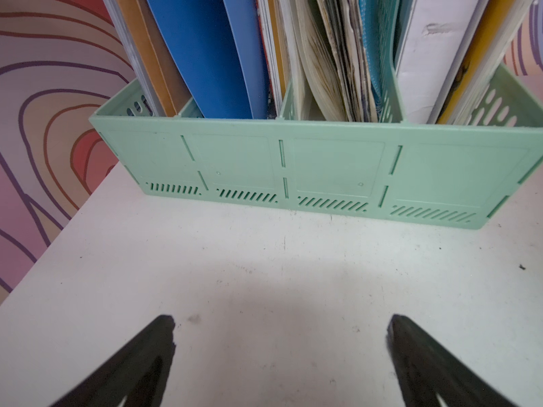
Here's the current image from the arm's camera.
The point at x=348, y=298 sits 17 cm from the camera.
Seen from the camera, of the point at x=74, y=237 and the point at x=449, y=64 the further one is the point at x=74, y=237.
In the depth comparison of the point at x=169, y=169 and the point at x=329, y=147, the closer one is the point at x=329, y=147.
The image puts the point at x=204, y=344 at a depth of 16 cm.
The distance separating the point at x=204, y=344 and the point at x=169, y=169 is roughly 14 cm.
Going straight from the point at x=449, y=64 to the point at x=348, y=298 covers 19 cm.
